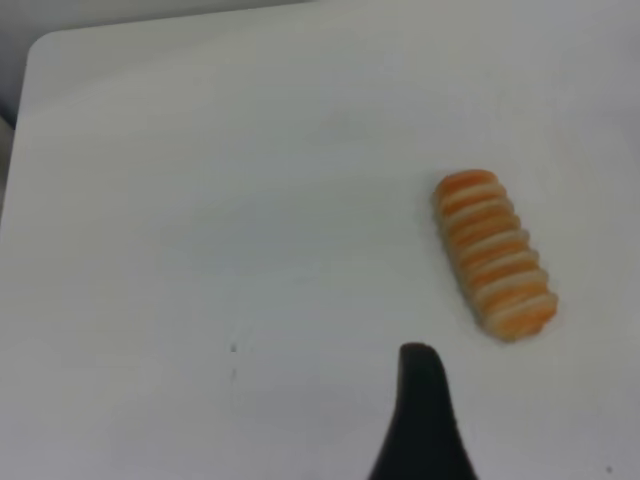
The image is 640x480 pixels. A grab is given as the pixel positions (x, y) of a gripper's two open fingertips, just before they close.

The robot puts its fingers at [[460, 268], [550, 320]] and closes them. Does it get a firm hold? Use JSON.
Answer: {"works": false, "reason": "finger_hits_object"}

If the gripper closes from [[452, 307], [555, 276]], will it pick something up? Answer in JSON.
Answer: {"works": true}

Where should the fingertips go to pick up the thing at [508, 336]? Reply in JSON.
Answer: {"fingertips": [[442, 270], [536, 244]]}

